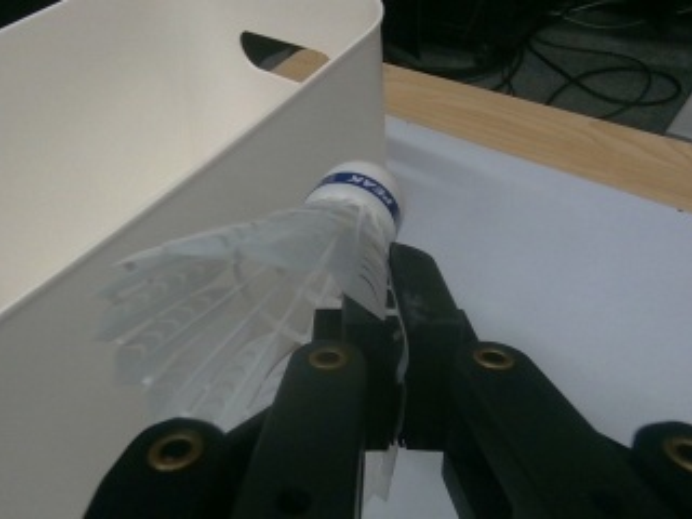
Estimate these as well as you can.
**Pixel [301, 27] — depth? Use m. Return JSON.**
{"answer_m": 0.250}

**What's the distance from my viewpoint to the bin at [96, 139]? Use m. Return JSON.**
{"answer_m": 0.297}

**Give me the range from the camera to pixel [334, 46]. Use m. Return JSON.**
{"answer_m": 0.242}

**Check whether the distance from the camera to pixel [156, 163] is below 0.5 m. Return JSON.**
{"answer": true}

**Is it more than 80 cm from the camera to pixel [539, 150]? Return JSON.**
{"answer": false}

